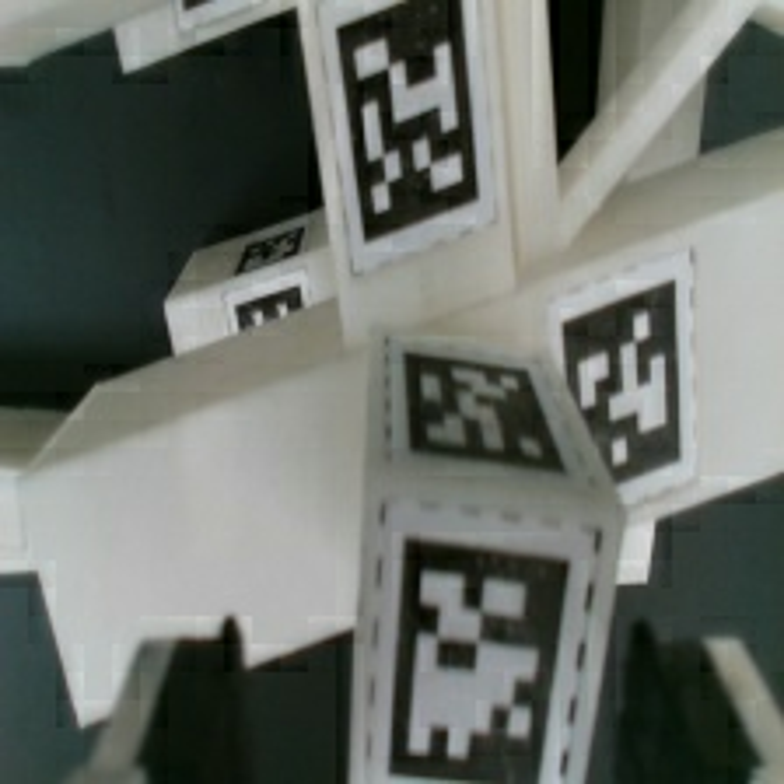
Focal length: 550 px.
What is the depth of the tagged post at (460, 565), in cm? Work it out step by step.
True size ≈ 3.2 cm
Edge pixels: (364, 558), (612, 576)
Size in pixels = sqrt((612 - 364)^2 + (576 - 558)^2) = 249 px
Depth = focal length * true size / size in pixels = 550 * 3.2 / 249 = 7.1 cm
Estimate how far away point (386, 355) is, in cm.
9.0
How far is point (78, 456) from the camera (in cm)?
10.3
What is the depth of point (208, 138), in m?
0.187
